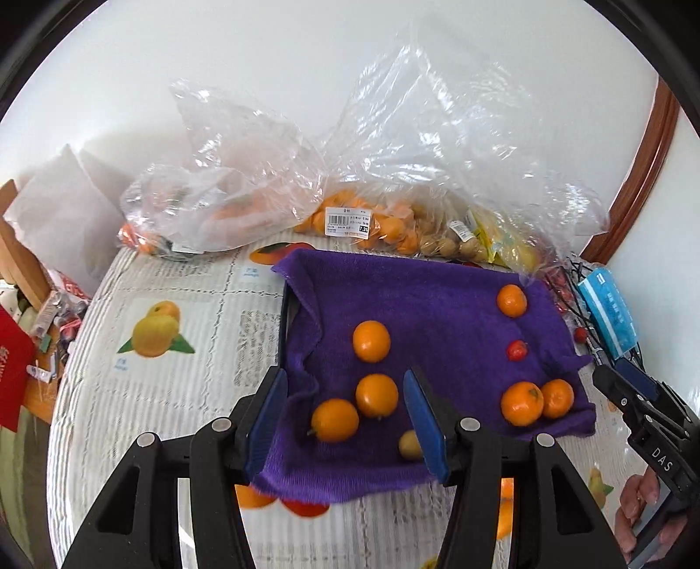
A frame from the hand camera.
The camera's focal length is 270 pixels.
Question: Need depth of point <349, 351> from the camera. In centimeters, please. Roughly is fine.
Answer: 24

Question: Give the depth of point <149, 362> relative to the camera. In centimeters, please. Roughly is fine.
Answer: 19

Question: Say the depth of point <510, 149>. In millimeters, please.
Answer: 183

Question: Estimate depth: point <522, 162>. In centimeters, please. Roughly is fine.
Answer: 18

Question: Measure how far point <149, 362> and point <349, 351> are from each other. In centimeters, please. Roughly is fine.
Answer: 19

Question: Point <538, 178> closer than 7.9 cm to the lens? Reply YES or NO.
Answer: NO

